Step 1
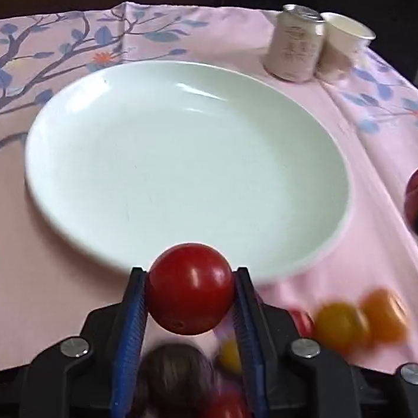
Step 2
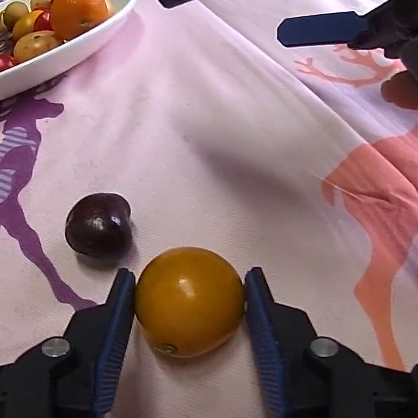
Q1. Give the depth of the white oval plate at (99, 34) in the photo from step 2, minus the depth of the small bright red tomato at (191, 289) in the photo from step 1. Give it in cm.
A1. 14.4

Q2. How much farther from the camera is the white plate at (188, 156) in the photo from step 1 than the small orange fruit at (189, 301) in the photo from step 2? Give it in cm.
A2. 19.9

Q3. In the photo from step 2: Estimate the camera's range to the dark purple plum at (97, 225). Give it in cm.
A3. 14.4

